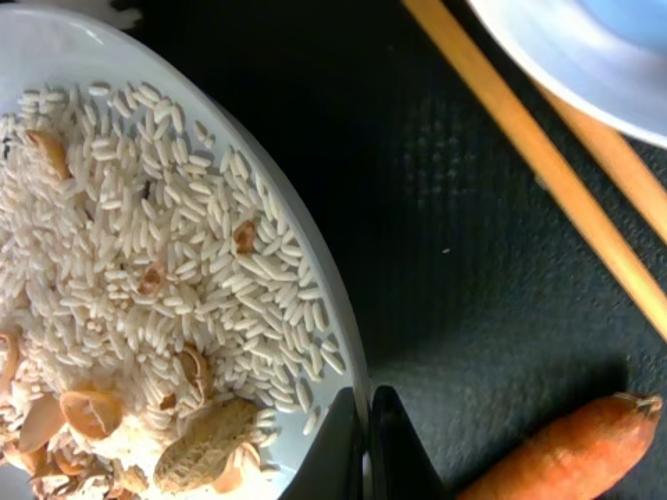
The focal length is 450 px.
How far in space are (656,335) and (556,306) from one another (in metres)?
0.026

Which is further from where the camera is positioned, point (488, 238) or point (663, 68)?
point (488, 238)

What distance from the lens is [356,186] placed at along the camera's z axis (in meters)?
0.145

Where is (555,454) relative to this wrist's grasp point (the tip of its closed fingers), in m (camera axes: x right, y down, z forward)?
(0.055, 0.024, 0.027)

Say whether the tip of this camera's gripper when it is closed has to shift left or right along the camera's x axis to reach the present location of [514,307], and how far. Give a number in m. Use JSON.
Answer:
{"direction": "right", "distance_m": 0.047}

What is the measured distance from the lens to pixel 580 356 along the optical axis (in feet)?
0.409

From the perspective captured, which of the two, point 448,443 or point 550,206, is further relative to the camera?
point 448,443

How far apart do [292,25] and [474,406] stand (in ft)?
0.443

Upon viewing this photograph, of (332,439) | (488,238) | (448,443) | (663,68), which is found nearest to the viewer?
(332,439)

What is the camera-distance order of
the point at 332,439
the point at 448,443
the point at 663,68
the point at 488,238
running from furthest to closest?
the point at 448,443 → the point at 488,238 → the point at 663,68 → the point at 332,439

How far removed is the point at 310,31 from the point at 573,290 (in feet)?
0.360

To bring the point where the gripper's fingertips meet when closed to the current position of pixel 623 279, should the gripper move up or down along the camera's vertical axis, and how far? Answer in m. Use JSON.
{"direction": "up", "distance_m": 0.026}

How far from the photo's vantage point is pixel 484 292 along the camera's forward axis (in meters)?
0.134

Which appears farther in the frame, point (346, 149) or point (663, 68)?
point (346, 149)

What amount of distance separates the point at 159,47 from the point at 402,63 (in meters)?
0.093

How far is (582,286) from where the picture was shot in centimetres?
12.0

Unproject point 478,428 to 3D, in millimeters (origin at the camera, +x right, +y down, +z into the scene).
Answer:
(48, 59, 145)

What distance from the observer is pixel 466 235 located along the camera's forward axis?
13.2 cm

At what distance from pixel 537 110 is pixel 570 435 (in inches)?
3.53

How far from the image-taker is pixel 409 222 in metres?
0.139

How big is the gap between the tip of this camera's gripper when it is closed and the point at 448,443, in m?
0.074

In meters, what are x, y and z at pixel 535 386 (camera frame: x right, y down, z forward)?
(0.062, 0.042, 0.133)

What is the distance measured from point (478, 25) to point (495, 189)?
0.144 ft

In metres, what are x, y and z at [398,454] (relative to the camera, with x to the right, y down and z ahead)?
(0.009, 0.030, 0.064)

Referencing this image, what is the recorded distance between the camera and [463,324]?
0.457ft

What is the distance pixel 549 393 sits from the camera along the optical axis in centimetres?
13.2

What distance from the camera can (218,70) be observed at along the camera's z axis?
0.520ft
